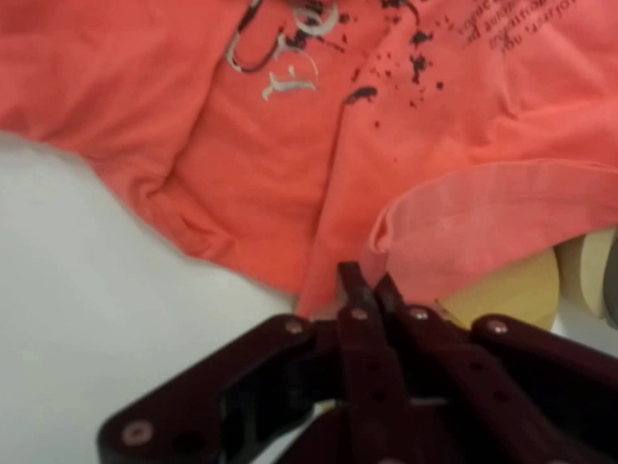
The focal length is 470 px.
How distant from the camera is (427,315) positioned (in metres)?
0.130

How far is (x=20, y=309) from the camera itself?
0.747 ft

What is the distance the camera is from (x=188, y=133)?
0.207 meters

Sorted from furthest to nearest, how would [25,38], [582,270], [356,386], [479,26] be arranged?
[582,270] > [479,26] > [25,38] > [356,386]

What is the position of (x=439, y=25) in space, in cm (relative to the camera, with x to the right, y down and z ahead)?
(5.9, -9.4, 22.2)

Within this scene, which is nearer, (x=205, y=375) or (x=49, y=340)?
(x=205, y=375)

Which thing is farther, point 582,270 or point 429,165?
point 582,270

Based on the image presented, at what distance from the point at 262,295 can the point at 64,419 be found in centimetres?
13.0

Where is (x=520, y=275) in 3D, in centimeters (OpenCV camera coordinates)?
(12.1, 2.5, 28.4)

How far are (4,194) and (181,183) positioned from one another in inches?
3.20

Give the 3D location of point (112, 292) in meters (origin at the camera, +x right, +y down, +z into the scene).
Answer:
(-0.102, 0.032, 0.237)

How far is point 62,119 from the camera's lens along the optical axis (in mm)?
189

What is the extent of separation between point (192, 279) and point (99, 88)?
10.5cm

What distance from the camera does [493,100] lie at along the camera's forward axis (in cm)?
24.2

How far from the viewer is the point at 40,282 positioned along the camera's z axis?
0.742 feet

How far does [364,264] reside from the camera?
16.5 centimetres

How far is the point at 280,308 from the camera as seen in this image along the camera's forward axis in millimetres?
265

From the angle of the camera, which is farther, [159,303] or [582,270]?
[582,270]

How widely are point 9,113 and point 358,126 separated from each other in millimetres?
150

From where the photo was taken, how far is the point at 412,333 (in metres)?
0.121

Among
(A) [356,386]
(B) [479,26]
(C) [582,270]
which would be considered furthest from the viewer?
(C) [582,270]

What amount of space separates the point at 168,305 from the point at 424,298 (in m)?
0.130

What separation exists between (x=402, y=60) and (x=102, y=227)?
0.164 meters
